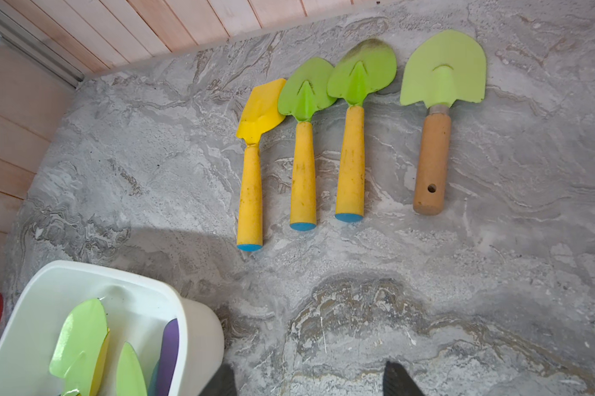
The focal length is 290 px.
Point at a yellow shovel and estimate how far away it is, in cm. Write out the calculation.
Pixel: (261, 116)
Endpoints: (239, 248), (267, 83)
Size in the image = sqrt((267 - 239)**2 + (248 - 83)**2) = 167 px
Real size ~ 19.2 cm
Distance from the camera = focal length * real size / size in the image = 290 * 19.2 / 167 = 33.3 cm
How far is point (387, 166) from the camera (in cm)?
27.3
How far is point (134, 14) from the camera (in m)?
0.47
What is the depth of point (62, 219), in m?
0.45
